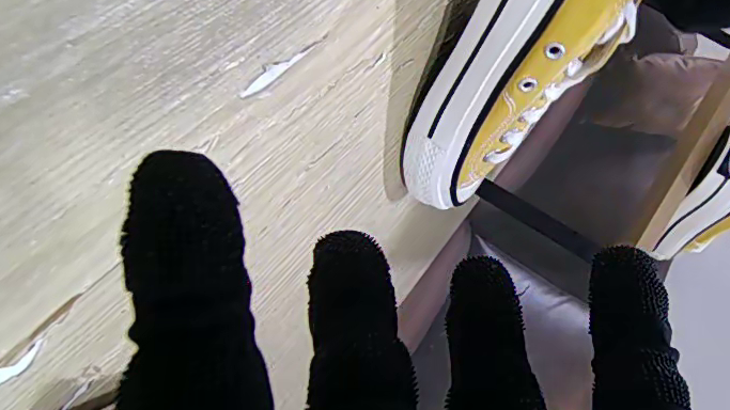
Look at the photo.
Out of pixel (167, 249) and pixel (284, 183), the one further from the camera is pixel (284, 183).
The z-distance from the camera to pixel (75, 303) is 0.182 m.
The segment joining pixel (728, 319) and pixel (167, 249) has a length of 0.638 m.
